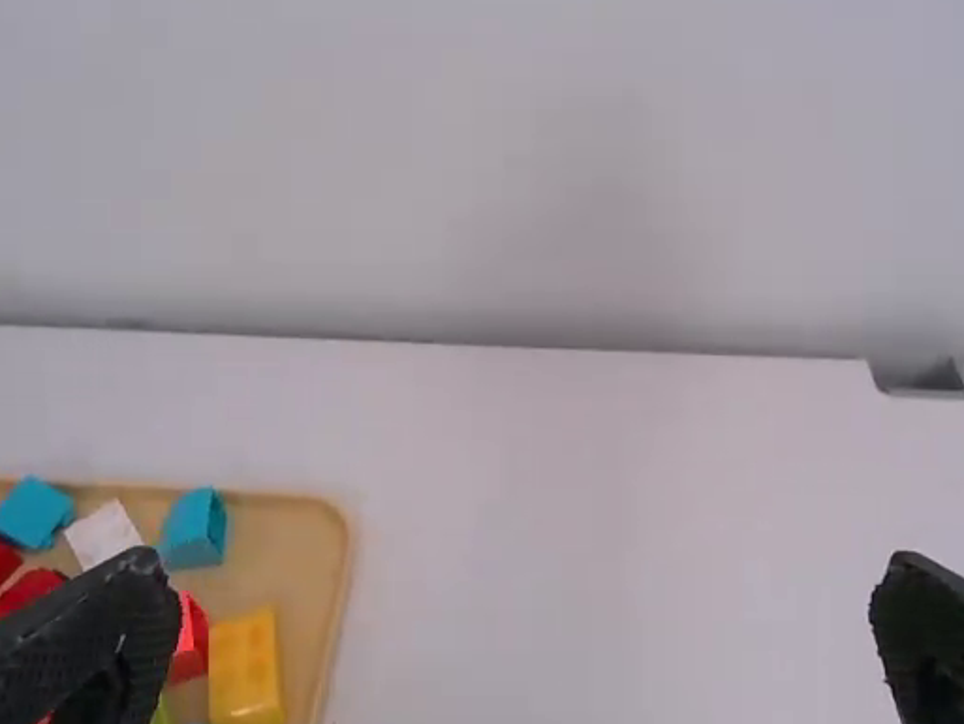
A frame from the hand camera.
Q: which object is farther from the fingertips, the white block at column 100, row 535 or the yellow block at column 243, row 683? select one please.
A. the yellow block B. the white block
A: B.
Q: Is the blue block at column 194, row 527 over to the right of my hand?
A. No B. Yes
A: A.
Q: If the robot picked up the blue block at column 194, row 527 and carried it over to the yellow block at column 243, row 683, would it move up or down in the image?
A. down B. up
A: A.
